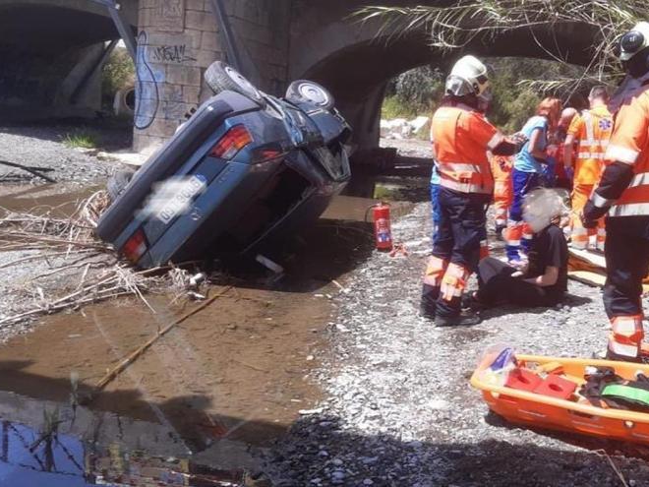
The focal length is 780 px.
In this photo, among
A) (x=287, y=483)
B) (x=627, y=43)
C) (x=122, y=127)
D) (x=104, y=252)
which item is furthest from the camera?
(x=122, y=127)

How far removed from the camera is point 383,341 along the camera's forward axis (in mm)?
4613

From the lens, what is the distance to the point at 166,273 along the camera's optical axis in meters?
5.80

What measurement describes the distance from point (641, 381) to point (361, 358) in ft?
5.06

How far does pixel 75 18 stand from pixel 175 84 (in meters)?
8.36

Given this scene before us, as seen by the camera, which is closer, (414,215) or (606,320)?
(606,320)

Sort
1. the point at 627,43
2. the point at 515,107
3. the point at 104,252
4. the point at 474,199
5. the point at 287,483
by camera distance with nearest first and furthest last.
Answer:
1. the point at 287,483
2. the point at 627,43
3. the point at 474,199
4. the point at 104,252
5. the point at 515,107

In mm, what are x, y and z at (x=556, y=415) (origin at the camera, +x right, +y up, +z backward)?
(942, -700, -3168)

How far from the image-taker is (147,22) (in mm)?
13063

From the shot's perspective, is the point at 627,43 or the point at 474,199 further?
the point at 474,199

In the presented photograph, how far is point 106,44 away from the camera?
85.3ft

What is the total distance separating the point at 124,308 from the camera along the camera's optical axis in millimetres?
5273

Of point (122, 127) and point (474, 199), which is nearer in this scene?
point (474, 199)

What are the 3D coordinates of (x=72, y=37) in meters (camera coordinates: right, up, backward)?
(-7.25, 5.91, -22.79)

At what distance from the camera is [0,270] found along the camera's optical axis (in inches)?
226

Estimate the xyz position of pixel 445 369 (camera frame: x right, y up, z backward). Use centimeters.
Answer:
(63, -66, -407)

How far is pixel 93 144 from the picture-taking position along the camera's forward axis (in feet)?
51.8

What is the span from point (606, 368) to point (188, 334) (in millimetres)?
2461

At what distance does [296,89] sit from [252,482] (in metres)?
4.81

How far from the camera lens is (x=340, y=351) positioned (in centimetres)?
451

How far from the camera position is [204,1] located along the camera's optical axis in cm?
1256

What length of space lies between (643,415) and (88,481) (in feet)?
6.95

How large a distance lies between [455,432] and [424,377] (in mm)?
637
